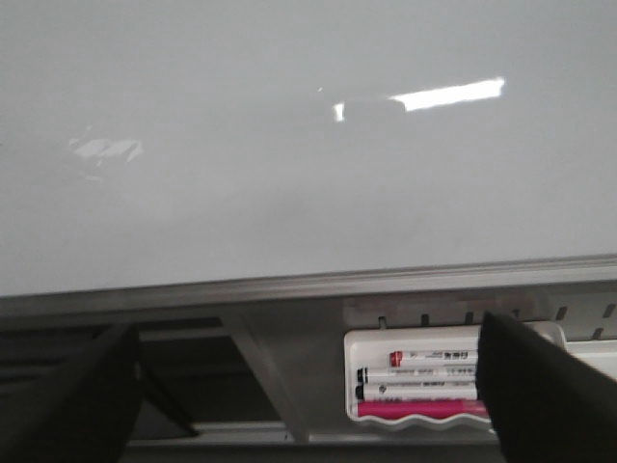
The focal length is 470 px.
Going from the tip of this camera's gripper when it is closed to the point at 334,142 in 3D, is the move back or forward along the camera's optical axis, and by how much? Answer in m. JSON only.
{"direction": "forward", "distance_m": 0.199}

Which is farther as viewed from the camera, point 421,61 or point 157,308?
point 157,308

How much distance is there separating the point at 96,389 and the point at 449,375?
0.395 meters

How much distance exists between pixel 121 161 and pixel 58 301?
0.130 m

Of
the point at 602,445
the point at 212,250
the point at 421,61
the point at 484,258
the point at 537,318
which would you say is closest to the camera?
the point at 602,445

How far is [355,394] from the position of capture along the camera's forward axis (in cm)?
43.1

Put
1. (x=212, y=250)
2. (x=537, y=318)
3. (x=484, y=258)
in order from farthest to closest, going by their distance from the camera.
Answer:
(x=537, y=318) > (x=212, y=250) > (x=484, y=258)

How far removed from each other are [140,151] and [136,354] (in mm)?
265

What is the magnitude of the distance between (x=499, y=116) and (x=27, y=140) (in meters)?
0.329

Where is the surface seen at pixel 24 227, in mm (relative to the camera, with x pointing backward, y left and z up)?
(-366, 221, -4)

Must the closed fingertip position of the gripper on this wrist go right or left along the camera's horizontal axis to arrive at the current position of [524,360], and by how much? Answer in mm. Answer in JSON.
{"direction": "right", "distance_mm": 40}

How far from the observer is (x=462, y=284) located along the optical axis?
12.92 inches

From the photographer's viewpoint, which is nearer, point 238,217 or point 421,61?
point 421,61

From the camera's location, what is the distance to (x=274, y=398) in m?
0.568

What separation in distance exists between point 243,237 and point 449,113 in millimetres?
165

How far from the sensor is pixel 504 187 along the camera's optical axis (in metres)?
0.310

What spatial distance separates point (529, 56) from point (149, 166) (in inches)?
10.21

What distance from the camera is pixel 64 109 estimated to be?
336 millimetres

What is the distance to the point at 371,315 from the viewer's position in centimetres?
44.4

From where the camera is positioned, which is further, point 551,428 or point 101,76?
point 101,76

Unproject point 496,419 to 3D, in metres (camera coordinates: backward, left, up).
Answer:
(-0.096, -0.037, -0.040)

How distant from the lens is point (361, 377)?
0.440 metres

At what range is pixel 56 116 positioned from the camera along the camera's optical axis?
33.8cm

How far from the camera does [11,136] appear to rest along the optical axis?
1.141ft

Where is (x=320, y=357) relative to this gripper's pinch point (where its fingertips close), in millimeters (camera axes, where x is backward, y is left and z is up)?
(-383, -8, -112)

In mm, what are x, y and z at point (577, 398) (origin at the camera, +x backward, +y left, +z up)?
(-77, -43, -29)

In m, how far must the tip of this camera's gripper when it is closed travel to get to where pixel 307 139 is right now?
0.219
